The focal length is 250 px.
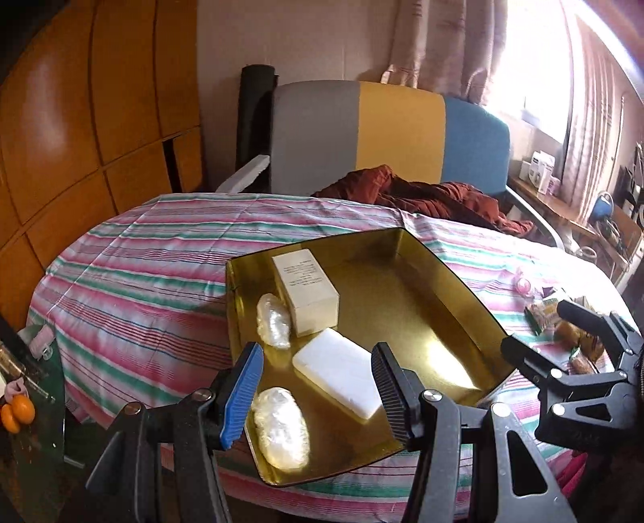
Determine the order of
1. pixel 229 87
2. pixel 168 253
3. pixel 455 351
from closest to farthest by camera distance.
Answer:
pixel 455 351 → pixel 168 253 → pixel 229 87

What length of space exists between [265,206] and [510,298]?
53.5 cm

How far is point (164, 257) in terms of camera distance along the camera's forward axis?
0.408m

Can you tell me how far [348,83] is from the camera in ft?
2.604

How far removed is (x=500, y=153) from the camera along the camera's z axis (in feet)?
2.608

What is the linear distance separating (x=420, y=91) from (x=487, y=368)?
3.575ft

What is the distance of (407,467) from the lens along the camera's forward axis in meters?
0.166

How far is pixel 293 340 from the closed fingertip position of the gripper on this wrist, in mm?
152

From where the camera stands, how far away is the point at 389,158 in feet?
2.978

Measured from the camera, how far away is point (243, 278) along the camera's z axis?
335 millimetres

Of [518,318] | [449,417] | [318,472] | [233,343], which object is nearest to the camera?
[449,417]

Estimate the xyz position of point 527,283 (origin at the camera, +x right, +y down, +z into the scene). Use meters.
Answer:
(0.407, 0.003, 0.348)

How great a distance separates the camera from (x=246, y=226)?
0.476m

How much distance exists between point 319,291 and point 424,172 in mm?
919

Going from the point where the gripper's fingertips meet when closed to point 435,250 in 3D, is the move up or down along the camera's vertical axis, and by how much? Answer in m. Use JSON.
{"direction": "up", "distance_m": 0.093}

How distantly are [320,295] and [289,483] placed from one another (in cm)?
18.5

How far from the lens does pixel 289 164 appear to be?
98.8cm

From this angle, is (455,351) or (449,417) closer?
(449,417)

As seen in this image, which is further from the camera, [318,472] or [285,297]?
[285,297]

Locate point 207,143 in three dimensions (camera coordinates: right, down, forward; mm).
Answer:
(-635, -807, 1188)

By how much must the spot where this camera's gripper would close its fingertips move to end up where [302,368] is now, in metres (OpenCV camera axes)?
(-0.014, 0.050, 0.101)

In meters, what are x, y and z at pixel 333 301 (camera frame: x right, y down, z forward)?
(0.018, 0.022, 0.266)

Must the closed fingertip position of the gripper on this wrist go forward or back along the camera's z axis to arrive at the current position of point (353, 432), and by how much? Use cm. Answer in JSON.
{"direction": "forward", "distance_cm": 6.9}

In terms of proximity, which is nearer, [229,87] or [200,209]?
[200,209]

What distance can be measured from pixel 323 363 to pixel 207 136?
4.790 feet

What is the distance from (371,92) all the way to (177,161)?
943 mm

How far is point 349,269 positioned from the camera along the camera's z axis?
37.2 centimetres
